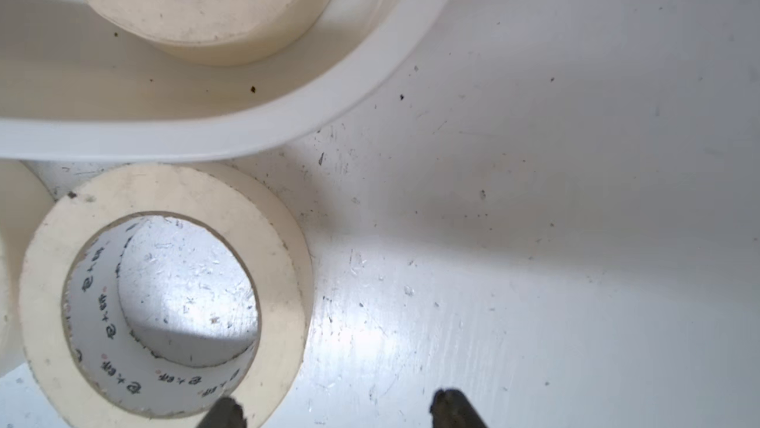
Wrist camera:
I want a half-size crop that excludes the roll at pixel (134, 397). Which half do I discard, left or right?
Left
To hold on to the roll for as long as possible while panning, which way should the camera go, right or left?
Left
